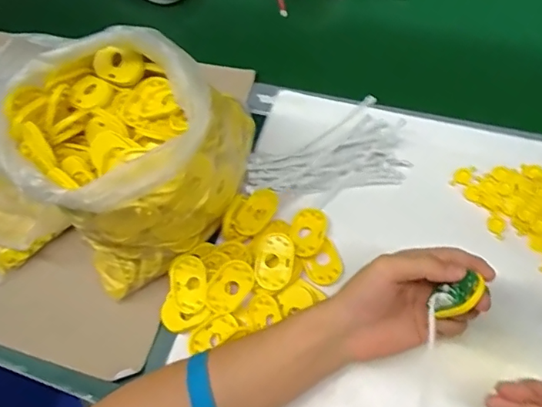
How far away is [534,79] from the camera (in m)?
0.83

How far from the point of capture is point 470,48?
2.702 ft

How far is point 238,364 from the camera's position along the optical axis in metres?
0.44

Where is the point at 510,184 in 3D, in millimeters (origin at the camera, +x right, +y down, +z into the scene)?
(240, -19, 514)

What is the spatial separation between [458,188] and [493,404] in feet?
0.74

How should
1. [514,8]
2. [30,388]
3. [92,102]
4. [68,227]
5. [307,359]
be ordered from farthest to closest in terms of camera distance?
[30,388], [514,8], [68,227], [92,102], [307,359]

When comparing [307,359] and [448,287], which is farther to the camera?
[307,359]

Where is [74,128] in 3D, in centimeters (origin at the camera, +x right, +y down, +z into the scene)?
(-17.5, -6.7, 47.6)

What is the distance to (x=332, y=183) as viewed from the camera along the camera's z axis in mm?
551

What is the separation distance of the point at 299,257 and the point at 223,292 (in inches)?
3.16

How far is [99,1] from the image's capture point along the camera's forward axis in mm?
780

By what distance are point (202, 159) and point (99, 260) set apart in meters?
0.18

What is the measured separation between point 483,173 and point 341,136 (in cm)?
15.3

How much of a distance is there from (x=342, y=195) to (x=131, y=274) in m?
0.23

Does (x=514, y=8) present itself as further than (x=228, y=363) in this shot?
Yes

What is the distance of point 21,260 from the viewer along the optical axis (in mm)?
584

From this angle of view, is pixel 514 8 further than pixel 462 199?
Yes

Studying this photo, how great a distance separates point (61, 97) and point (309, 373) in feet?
1.11

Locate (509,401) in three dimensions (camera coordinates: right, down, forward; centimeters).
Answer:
(17.0, 14.1, 36.5)

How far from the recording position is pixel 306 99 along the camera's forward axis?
605mm

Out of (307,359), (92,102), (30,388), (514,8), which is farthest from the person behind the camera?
(30,388)

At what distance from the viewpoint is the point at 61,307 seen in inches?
41.19

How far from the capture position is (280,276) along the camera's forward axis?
499 millimetres
